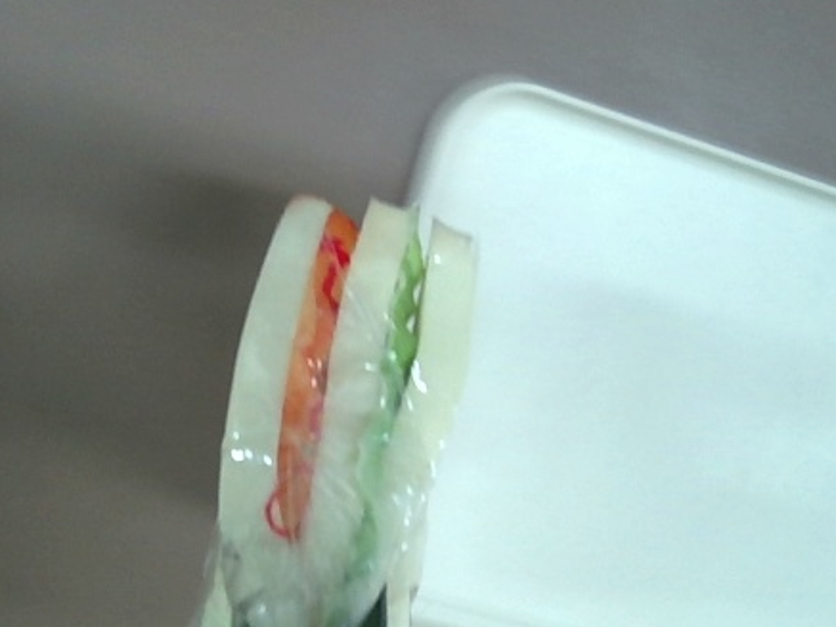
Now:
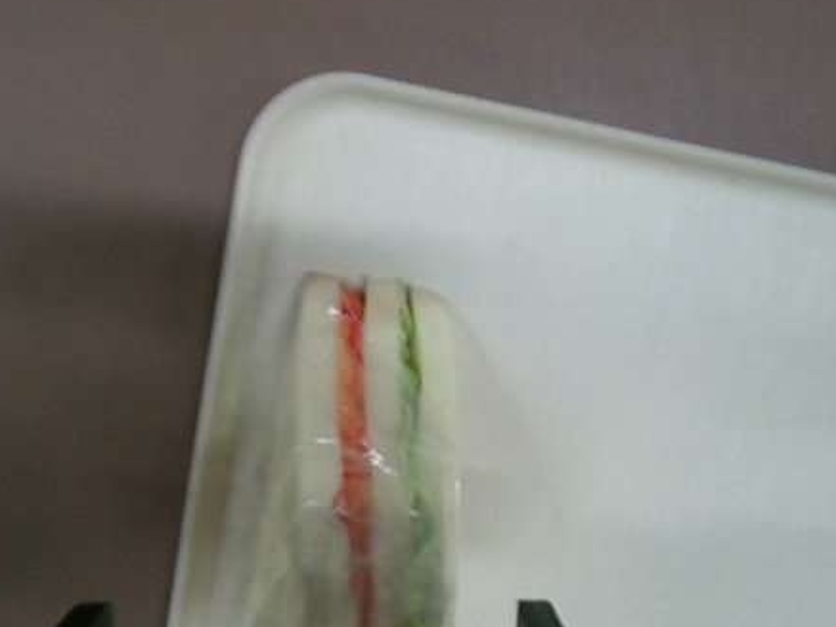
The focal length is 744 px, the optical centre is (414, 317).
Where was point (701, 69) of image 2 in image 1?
[789, 106]
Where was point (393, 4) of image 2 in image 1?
[562, 30]
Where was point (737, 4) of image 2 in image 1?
[825, 58]
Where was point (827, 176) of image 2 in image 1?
out of view
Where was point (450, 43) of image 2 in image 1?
[602, 64]
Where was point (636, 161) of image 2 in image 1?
[729, 171]
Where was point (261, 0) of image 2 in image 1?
[462, 15]
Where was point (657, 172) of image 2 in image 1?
[744, 182]
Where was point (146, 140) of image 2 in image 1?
[359, 114]
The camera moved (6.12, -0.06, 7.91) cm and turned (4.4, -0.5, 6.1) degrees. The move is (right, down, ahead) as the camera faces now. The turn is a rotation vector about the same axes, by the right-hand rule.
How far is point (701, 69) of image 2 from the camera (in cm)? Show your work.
Match in image 1: (789, 106)
Lens distortion: small
With the camera's turn undone = (789, 106) rotated by (-4.4, 0.5, -6.1) degrees = (768, 128)
Disparity in x = 768 − 701 = 67 px
Pixels from centre = 768 − 414 = 354 px
Depth = (focal length × move right − pixels from centre × move ahead) ÷ disparity = (744 × 6.12 − 354 × 7.91) ÷ 67 = (4553.28 − 2800.14) ÷ 67 = 1753.14 ÷ 67 = 26.2 cm
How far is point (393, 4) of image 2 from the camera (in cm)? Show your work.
Match in image 1: (562, 30)
Lens distortion: small
With the camera's turn undone = (562, 30) rotated by (-4.4, 0.5, -6.1) degrees = (537, 79)
Disparity in x = 537 − 393 = 144 px
Pixels from centre = 537 − 414 = 123 px
Depth = (focal length × move right − pixels from centre × move ahead) ÷ disparity = (744 × 6.12 − 123 × 7.91) ÷ 144 = (4553.28 − 972.93) ÷ 144 = 3580.35 ÷ 144 = 24.9 cm
